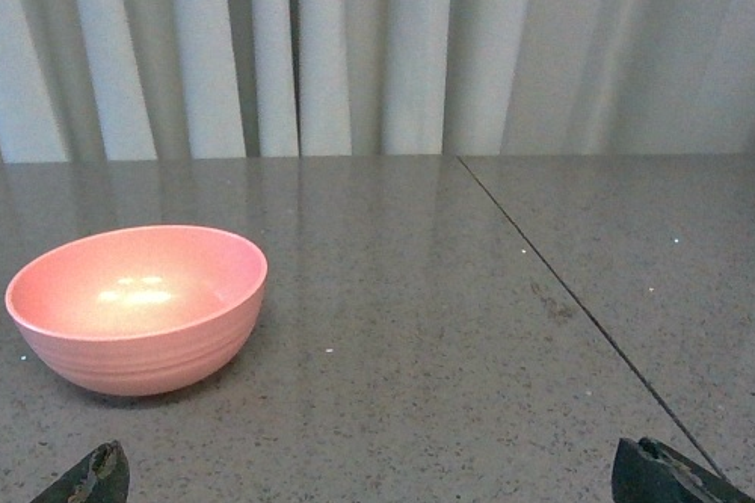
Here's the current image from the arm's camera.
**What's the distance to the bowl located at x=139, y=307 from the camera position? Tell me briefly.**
Measured from the camera, the bowl located at x=139, y=307 is 38.6 cm away.

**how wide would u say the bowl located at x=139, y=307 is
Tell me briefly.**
The bowl located at x=139, y=307 measures 11.6 cm across.

